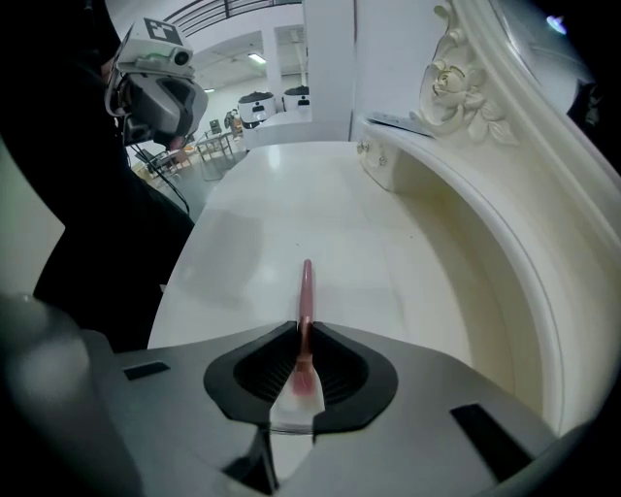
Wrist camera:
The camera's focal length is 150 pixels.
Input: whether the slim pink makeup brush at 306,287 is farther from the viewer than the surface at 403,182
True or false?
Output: false
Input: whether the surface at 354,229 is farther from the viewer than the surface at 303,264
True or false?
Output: true
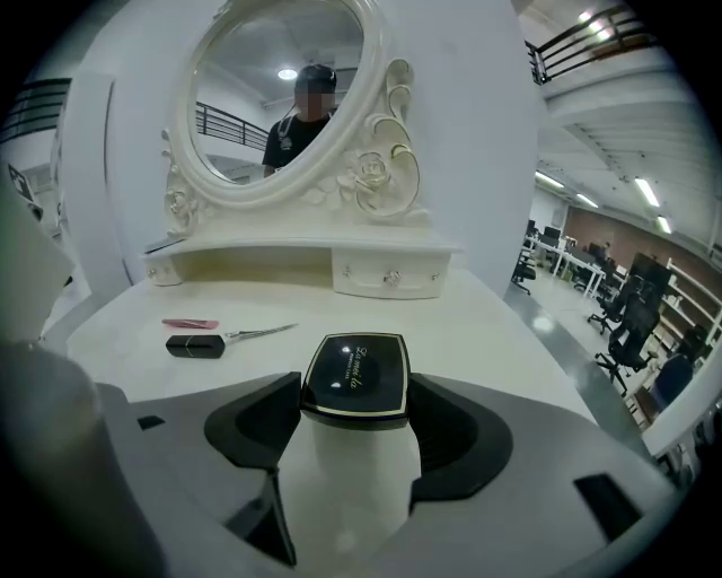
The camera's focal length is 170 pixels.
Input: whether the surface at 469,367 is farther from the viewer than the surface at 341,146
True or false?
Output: false
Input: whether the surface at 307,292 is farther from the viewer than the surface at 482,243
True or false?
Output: false
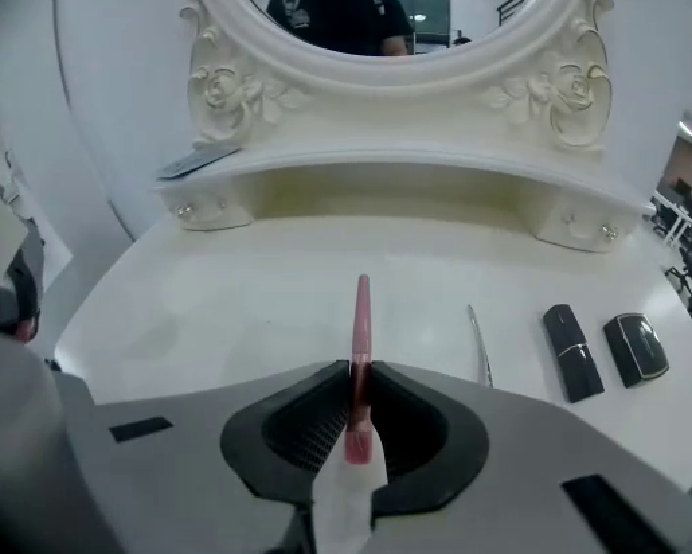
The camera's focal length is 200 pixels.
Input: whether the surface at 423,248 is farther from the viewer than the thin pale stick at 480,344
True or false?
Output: true
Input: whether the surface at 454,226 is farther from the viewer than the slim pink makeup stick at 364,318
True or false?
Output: true
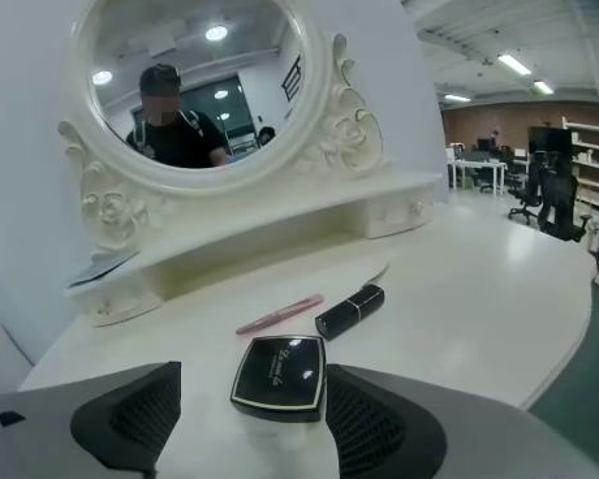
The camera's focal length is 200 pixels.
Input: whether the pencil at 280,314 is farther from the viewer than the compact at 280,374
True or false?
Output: true
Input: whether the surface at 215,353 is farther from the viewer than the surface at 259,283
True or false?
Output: false
